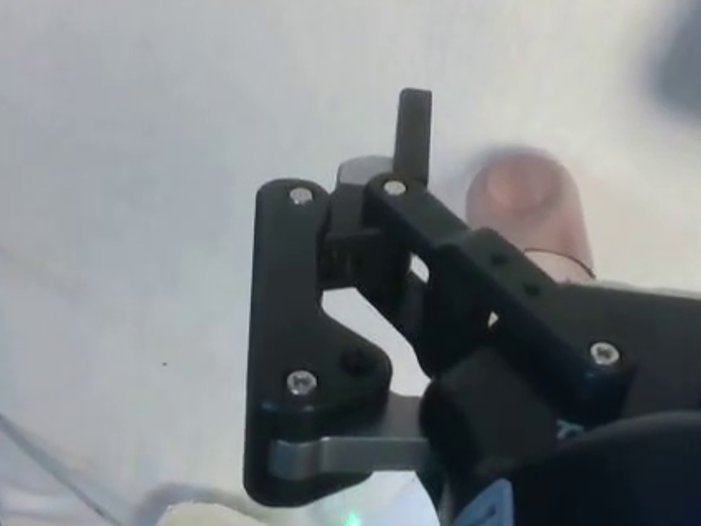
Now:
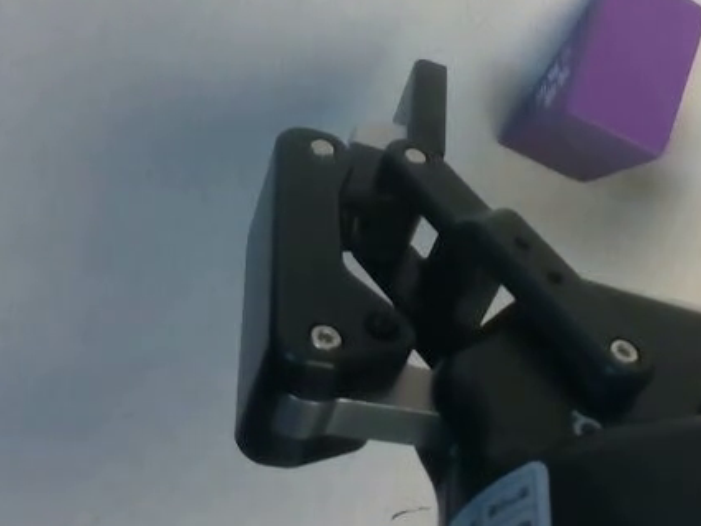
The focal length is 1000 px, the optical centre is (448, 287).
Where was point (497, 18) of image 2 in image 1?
out of view
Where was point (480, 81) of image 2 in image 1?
out of view
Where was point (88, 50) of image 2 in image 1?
out of view
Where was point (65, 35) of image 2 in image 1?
out of view
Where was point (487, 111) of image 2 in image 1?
out of view
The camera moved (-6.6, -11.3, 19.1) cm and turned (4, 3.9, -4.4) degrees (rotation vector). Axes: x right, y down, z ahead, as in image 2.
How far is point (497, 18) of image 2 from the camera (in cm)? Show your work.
In image 1: out of view, so can't triangulate
Depth ≈ 25.6 cm
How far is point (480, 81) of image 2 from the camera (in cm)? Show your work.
In image 1: out of view, so can't triangulate
Depth ≈ 26.7 cm
